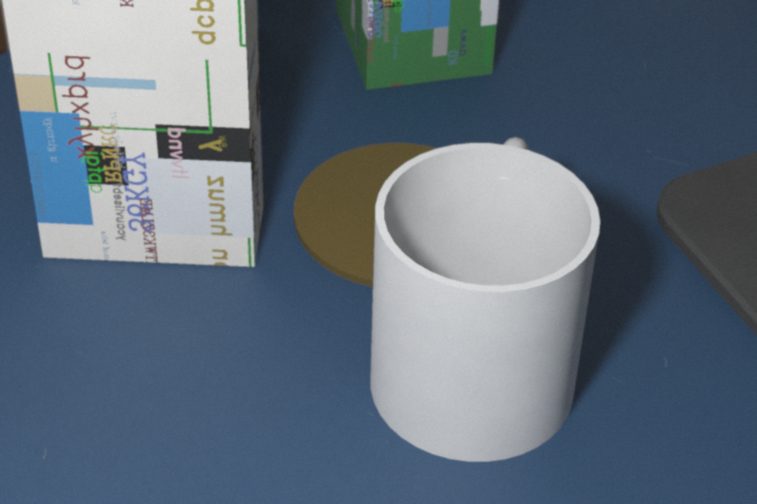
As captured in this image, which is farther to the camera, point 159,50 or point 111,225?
point 111,225

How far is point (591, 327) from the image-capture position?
684 millimetres

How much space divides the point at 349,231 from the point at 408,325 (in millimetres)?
132

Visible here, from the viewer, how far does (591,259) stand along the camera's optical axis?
1.933 feet

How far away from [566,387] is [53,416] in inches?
7.91

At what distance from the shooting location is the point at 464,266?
66.7cm

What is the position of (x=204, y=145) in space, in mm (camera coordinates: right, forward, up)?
(-70, 660, 43)

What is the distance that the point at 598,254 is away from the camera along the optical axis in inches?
28.23

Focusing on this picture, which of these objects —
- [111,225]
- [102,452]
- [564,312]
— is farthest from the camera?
[111,225]

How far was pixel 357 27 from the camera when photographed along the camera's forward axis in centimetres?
79.9

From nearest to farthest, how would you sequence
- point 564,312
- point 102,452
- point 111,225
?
point 564,312, point 102,452, point 111,225

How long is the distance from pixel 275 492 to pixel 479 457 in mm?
79

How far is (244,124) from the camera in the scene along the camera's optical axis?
0.652 meters

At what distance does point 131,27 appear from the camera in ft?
2.042

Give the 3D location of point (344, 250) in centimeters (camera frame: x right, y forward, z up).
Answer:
(-1.5, 70.9, 0.1)

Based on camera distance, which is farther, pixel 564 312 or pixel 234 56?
pixel 234 56

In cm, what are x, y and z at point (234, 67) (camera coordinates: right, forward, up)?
(-5.6, 63.3, 7.2)

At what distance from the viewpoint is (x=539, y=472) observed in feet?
2.053

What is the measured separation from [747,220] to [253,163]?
0.723 ft

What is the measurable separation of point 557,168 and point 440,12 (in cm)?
18.6

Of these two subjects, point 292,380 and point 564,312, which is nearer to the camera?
point 564,312

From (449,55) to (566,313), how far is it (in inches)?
9.48

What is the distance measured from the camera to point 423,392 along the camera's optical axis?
61.1 cm
